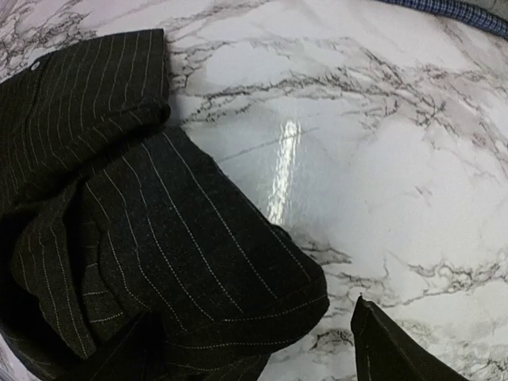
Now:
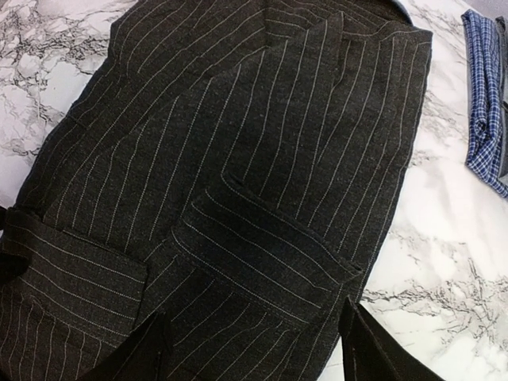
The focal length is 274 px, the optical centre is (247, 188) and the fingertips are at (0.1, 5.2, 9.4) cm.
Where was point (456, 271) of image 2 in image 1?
[347, 59]
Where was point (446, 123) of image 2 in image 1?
out of view
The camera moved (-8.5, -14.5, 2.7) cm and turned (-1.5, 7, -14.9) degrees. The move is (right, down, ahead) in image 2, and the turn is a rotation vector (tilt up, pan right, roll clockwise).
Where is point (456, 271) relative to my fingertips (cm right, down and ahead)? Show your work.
Same point in image 1: (347, 59)
Lens distortion: too large to triangulate
Estimated depth ≈ 16.1 cm
Right of the camera ≈ 16.1 cm
Down from the camera ≈ 6.4 cm
Offset = (right, down, depth) - fingertips = (16.1, 6.4, 16.1) - (0.1, 5.2, 9.4) = (16.0, 1.2, 6.7) cm
Would closing now pinch that exact spot? no
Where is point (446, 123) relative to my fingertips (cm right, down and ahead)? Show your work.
Same point in image 1: out of view, so can't triangulate
Estimated depth ≈ 18.2 cm
Right of the camera ≈ 16.6 cm
Down from the camera ≈ -5.4 cm
Offset = (right, down, depth) - fingertips = (16.6, -5.4, 18.2) - (0.1, 5.2, 9.4) = (16.5, -10.6, 8.8) cm
Would closing now pinch that exact spot? no
